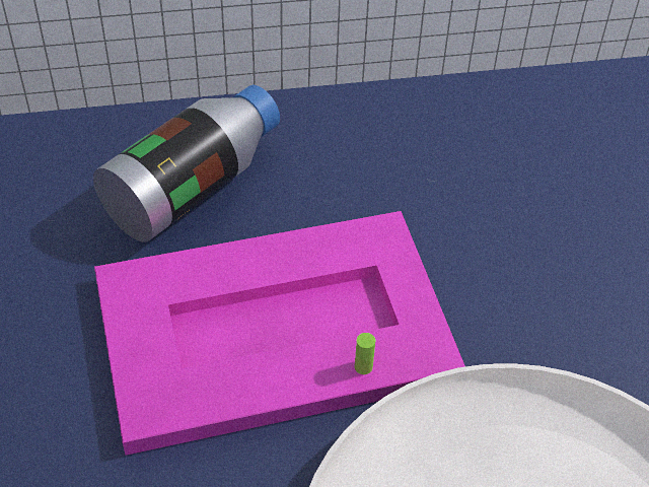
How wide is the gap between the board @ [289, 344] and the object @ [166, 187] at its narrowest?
0.011 m
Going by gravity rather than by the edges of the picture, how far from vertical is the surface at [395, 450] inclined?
69°
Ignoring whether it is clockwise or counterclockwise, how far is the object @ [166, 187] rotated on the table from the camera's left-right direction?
48°
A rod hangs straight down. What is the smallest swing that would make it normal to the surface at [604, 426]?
27°
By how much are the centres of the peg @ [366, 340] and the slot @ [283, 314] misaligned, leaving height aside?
0.054 m
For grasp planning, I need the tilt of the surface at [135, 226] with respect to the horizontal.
90°
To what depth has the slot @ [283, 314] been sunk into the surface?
0.010 m
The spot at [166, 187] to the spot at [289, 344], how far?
0.112 m
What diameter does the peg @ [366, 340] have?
0.010 m
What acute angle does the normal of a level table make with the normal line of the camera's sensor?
40°
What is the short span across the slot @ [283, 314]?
0.042 m
